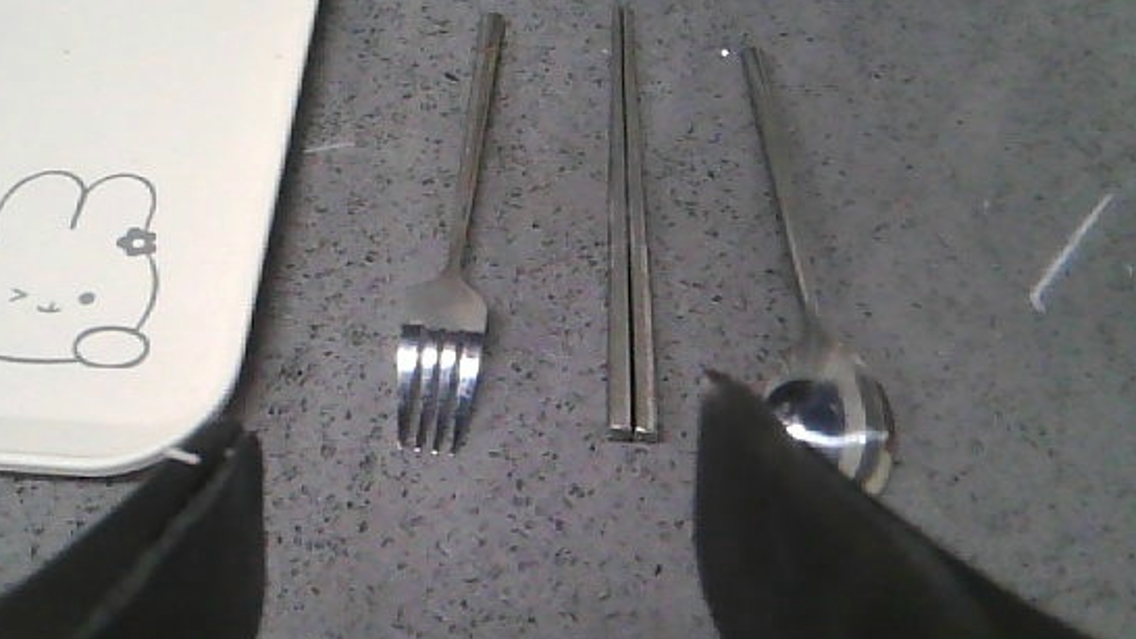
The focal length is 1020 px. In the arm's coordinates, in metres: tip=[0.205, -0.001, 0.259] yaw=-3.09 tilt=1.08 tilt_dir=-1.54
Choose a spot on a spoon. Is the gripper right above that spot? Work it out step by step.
Spoon: pixel (818, 350)
Spot straight below the gripper: below the image
Error right in the image: about 0.106 m
Error up in the image: about 0.118 m
Image right, in the arm's axes = (cos(yaw), sin(yaw)) = (cos(-3.09), sin(-3.09)) = (-0.999, -0.052)
Image up, in the arm's axes = (-sin(yaw), cos(yaw)) = (0.052, -0.999)
Move = error right * image right + error up * image up = 0.106 * (-0.999, -0.052) + 0.118 * (0.052, -0.999) = (-0.100, -0.123) m
New position = tip + move = (0.205, -0.001) + (-0.100, -0.123) = (0.105, -0.124) m
Length of the move = sqrt((-0.100)^2 + (-0.123)^2) = 0.159 m
Lined up (within 0.02 m)? 0.159 >= 0.02, so no
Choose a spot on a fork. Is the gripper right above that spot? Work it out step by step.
Fork: pixel (456, 254)
Spot straight below the gripper: below the image
Error right in the image: about -0.002 m
Error up in the image: about 0.146 m
Image right, in the arm's axes = (cos(yaw), sin(yaw)) = (cos(-3.09), sin(-3.09)) = (-0.999, -0.052)
Image up, in the arm's axes = (-sin(yaw), cos(yaw)) = (0.052, -0.999)
Move = error right * image right + error up * image up = -0.002 * (-0.999, -0.052) + 0.146 * (0.052, -0.999) = (0.010, -0.146) m
New position = tip + move = (0.205, -0.001) + (0.010, -0.146) = (0.215, -0.147) m
Length of the move = sqrt(0.010^2 + (-0.146)^2) = 0.146 m
Lined up (within 0.02 m)? 0.146 >= 0.02, so no
